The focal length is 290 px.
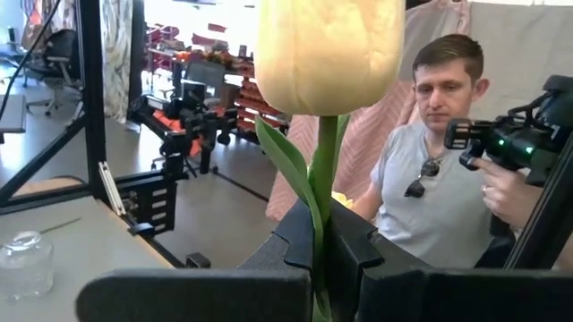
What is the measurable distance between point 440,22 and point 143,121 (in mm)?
1576

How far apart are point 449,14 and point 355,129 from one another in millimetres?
813

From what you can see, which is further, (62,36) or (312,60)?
(62,36)

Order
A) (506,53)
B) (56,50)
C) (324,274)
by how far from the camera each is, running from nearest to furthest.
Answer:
(324,274)
(506,53)
(56,50)

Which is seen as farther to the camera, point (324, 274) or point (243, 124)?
point (243, 124)

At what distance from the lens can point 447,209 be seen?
0.781 m

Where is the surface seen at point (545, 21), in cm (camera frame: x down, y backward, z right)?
(-69.6, -140.9, 125.8)

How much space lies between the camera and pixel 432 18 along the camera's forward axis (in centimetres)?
157.7

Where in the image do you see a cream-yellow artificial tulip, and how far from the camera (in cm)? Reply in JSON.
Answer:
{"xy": [327, 49], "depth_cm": 7.2}

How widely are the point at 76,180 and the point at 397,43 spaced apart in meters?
0.981

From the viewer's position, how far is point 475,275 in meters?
0.034

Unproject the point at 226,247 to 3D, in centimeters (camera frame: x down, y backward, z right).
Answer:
(58.6, -203.2, -44.1)

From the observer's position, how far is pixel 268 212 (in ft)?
8.191

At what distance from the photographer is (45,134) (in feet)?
10.305

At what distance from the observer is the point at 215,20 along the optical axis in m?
4.296

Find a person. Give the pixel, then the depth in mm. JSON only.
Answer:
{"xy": [440, 179], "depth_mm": 786}

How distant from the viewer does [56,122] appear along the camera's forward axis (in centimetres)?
355.4

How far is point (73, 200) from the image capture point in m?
0.726

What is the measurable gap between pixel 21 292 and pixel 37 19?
210.45 inches
